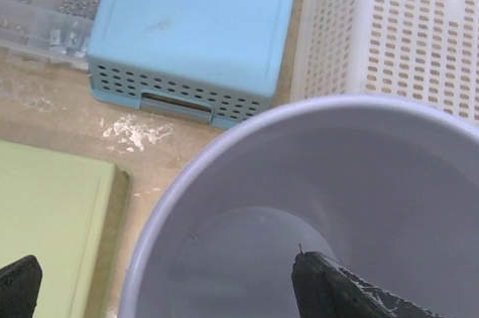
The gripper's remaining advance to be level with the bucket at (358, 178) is 142mm.
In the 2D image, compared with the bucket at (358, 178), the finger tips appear lower.
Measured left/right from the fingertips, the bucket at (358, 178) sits 128mm to the right.
